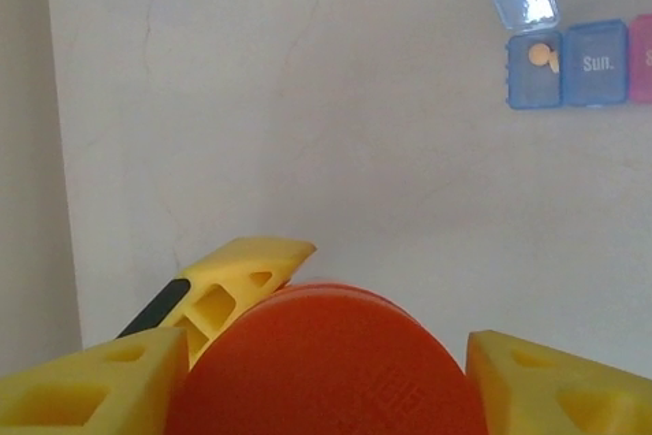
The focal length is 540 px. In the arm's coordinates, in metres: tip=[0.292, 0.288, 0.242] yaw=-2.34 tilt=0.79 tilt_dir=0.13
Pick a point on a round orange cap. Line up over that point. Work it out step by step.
Round orange cap: at (326, 397)
Where the gripper would land: (330, 356)
Error right in the picture ≈ 0.006 m
Error up in the picture ≈ -0.003 m
Picture right, in the arm's axes = (cos(yaw), sin(yaw)) = (cos(-2.34), sin(-2.34)) = (-0.696, -0.718)
Picture up, in the arm's axes = (-sin(yaw), cos(yaw)) = (0.718, -0.696)
Move = error right × picture right + error up × picture up = 0.006 × (-0.696, -0.718) + (-0.003) × (0.718, -0.696) = (-0.006, -0.002) m
Goal = tip + move = (0.292, 0.288) + (-0.006, -0.002) = (0.286, 0.286) m
Distance to move = √((-0.006)² + (-0.002)²) = 0.006 m
Lined up already (within 0.02 m)? 0.006 < 0.02, so yes
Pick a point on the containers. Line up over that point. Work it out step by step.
Containers: at (633, 55)
Where the gripper would land: (330, 356)
Error right in the picture ≈ 0.015 m
Error up in the picture ≈ 0.083 m
Picture right, in the arm's axes = (cos(yaw), sin(yaw)) = (cos(-2.34), sin(-2.34)) = (-0.696, -0.718)
Picture up, in the arm's axes = (-sin(yaw), cos(yaw)) = (0.718, -0.696)
Move = error right × picture right + error up × picture up = 0.015 × (-0.696, -0.718) + 0.083 × (0.718, -0.696) = (0.049, -0.069) m
Goal = tip + move = (0.292, 0.288) + (0.049, -0.069) = (0.341, 0.219) m
Distance to move = √(0.049² + (-0.069)²) = 0.085 m
Lined up already (within 0.02 m)? 0.085 ≥ 0.02, so no
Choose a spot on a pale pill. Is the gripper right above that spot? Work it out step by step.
Pale pill: at (544, 55)
Where the gripper would land: (330, 356)
Error right in the picture ≈ -0.023 m (measured parallel to the ground, though from here the point appears right of the landing spot)
Error up in the picture ≈ 0.087 m
Picture right, in the arm's axes = (cos(yaw), sin(yaw)) = (cos(-2.34), sin(-2.34)) = (-0.696, -0.718)
Picture up, in the arm's axes = (-sin(yaw), cos(yaw)) = (0.718, -0.696)
Move = error right × picture right + error up × picture up = -0.023 × (-0.696, -0.718) + 0.087 × (0.718, -0.696) = (0.078, -0.044) m
Goal = tip + move = (0.292, 0.288) + (0.078, -0.044) = (0.370, 0.244) m
Distance to move = √(0.078² + (-0.044)²) = 0.090 m
Lined up (within 0.02 m)? 0.090 ≥ 0.02, so no
